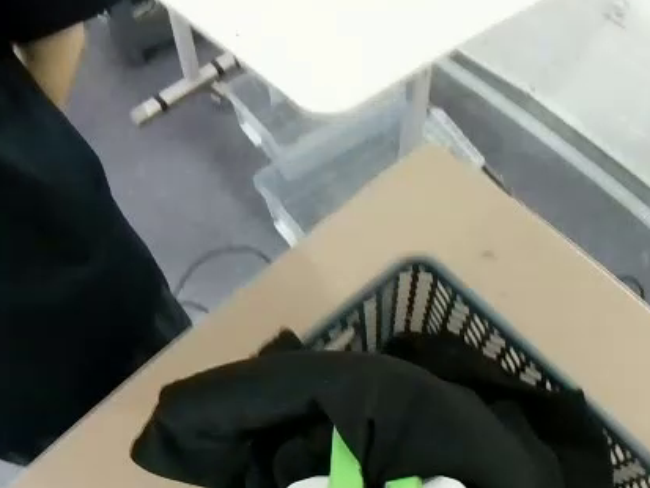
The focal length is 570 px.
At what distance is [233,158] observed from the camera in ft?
5.822

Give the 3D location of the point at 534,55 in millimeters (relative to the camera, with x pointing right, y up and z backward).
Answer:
(651, 599, -1644)

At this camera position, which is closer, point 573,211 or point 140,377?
point 140,377

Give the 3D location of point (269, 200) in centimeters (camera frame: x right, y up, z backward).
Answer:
(-14.8, 11.6, -151.9)

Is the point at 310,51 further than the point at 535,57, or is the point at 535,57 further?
the point at 535,57

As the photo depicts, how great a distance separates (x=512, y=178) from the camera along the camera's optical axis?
1.684 metres

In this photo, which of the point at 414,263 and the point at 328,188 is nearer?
the point at 414,263

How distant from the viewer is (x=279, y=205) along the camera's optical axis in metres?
1.501

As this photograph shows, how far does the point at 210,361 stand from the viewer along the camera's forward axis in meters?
0.506

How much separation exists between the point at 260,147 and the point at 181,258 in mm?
410

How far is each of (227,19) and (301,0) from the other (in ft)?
0.373

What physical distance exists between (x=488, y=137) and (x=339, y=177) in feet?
1.784

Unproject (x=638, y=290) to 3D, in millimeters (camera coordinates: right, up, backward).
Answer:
(903, -129, -1468)

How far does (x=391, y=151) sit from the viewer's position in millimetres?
1685

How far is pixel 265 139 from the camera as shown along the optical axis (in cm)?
162.7

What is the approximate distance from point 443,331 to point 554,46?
1.426m

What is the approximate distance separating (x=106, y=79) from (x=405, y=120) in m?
1.457

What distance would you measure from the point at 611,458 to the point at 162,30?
209.1cm

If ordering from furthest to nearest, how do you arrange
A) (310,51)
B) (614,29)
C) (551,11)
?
(551,11) > (614,29) > (310,51)

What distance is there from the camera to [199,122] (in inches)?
73.27

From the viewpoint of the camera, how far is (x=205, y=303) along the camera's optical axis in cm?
152.2

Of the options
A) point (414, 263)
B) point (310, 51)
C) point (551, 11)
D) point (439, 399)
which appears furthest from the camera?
point (551, 11)

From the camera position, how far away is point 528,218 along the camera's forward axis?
564 millimetres
